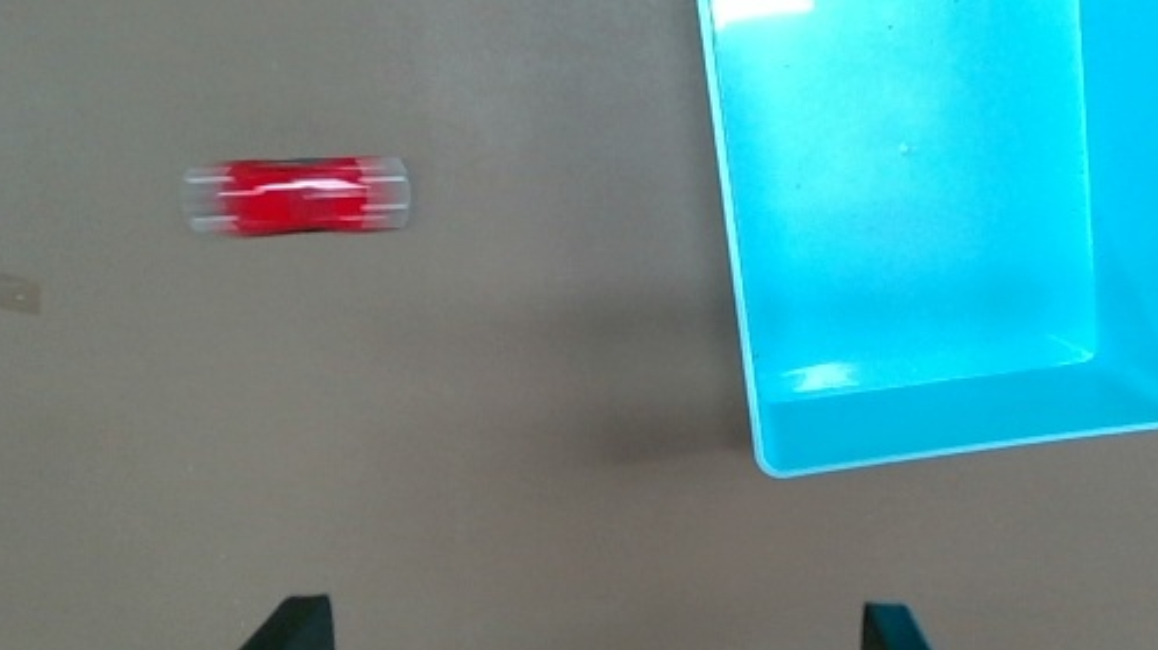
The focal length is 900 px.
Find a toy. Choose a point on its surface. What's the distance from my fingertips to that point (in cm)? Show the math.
Where the fingertips would meet: pixel (605, 625), depth ~ 16.4 cm
Toy: pixel (295, 196), depth ~ 55.3 cm
Forward = object depth - fingertip depth = 55.3 - 16.4 = 38.9 cm
Right of the fingertips ~ -21.7 cm
Down from the fingertips ~ -12.3 cm
Total distance = sqrt(forward**2 + right**2 + down**2) = sqrt(38.9**2 + (-21.7)**2 + (-12.3)**2) = 46.2 cm
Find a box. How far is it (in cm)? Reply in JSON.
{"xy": [950, 119], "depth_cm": 54.6}
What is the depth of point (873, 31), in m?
0.538
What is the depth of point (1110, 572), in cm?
59.4
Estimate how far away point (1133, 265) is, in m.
0.520
